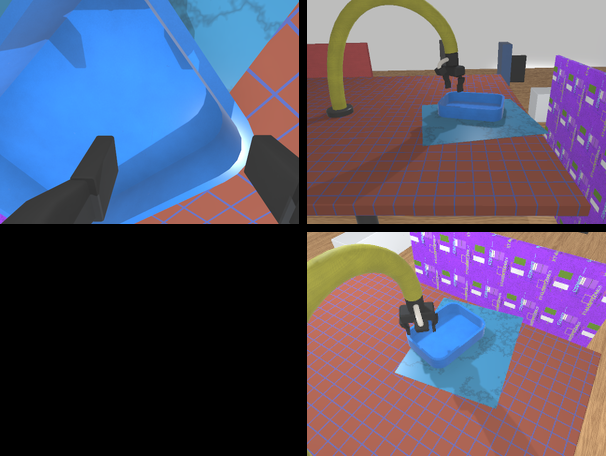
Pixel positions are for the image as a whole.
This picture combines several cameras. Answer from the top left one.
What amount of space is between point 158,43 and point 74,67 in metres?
0.071

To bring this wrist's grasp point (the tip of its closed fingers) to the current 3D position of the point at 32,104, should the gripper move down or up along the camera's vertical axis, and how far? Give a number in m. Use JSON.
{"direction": "up", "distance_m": 0.029}

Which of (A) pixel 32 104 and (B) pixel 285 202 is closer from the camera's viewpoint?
(B) pixel 285 202

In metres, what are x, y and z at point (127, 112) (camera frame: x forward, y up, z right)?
(0.147, -0.001, -0.019)

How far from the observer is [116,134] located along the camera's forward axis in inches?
6.20

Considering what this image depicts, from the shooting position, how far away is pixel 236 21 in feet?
0.378

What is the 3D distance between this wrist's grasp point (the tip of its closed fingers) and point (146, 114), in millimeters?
67

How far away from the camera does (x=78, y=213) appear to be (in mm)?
56

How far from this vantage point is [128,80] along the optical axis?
0.135m

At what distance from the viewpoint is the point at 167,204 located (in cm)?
13.6

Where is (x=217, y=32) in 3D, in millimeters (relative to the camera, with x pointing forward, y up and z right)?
(119, 57, 49)

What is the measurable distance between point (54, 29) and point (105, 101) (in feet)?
0.211

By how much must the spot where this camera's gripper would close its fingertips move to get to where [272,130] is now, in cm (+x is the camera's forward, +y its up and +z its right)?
(6.3, 0.5, 9.4)

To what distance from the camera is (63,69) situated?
0.136 meters

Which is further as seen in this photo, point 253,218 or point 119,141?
point 253,218

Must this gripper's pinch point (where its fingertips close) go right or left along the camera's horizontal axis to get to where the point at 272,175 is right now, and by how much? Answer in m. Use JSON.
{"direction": "right", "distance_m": 0.033}

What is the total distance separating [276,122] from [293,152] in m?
0.039

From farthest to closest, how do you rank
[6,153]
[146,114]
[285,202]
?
[6,153] > [146,114] > [285,202]

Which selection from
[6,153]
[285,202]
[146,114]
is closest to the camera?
[285,202]

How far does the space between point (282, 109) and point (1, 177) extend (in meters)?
0.274

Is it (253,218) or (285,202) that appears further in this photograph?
(253,218)

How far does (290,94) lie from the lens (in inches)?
5.26

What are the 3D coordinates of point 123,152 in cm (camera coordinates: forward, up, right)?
(16.6, -4.1, -2.6)

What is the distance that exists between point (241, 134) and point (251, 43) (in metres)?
0.068

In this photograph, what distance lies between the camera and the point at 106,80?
137 millimetres

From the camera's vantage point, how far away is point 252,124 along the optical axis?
0.147 meters

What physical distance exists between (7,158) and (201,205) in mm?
224
